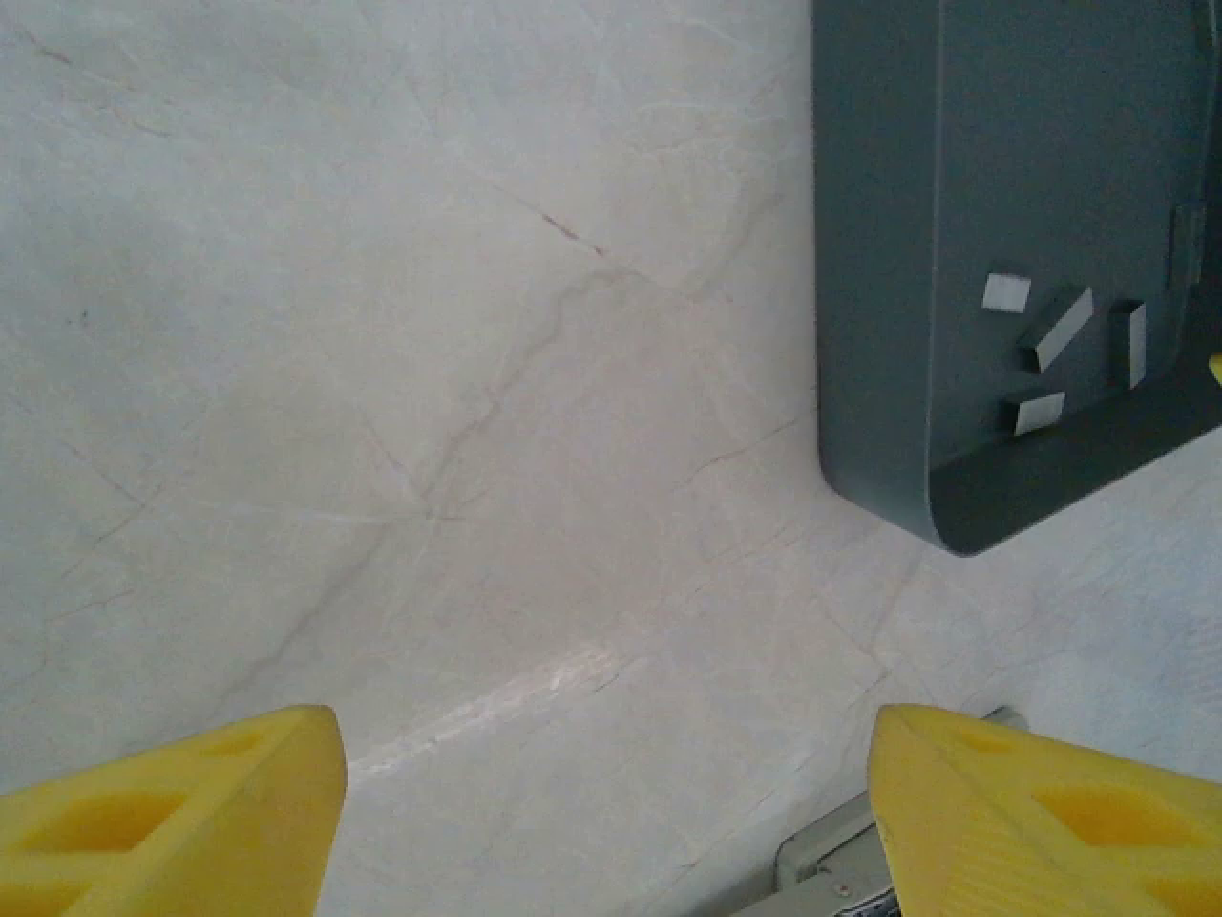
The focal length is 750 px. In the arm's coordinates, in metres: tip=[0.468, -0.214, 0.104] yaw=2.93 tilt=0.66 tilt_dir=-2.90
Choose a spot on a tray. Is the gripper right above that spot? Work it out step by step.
Tray: at (993, 170)
Where the gripper would land: (386, 573)
Gap right in the picture ≈ 0.205 m
Gap up in the picture ≈ 0.100 m
Picture right, in the arm's axes = (cos(yaw), sin(yaw)) = (cos(2.93), sin(2.93)) = (-0.978, 0.210)
Picture up, in the arm's axes = (-sin(yaw), cos(yaw)) = (-0.210, -0.978)
Move = gap right * picture right + gap up * picture up = 0.205 * (-0.978, 0.210) + 0.100 * (-0.210, -0.978) = (-0.221, -0.055) m
Goal = tip + move = (0.468, -0.214) + (-0.221, -0.055) = (0.247, -0.269) m
Length of the move = sqrt((-0.221)^2 + (-0.055)^2) = 0.228 m
Lined up (within 0.02 m)? 0.228 >= 0.02, so no
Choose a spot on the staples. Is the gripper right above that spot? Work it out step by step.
Staples: at (1053, 327)
Where the gripper would land: (386, 573)
Gap right in the picture ≈ 0.243 m
Gap up in the picture ≈ 0.048 m
Picture right, in the arm's axes = (cos(yaw), sin(yaw)) = (cos(2.93), sin(2.93)) = (-0.978, 0.210)
Picture up, in the arm's axes = (-sin(yaw), cos(yaw)) = (-0.210, -0.978)
Move = gap right * picture right + gap up * picture up = 0.243 * (-0.978, 0.210) + 0.048 * (-0.210, -0.978) = (-0.248, 0.004) m
Goal = tip + move = (0.468, -0.214) + (-0.248, 0.004) = (0.220, -0.210) m
Length of the move = sqrt((-0.248)^2 + 0.004^2) = 0.248 m
Lined up (within 0.02 m)? 0.248 >= 0.02, so no
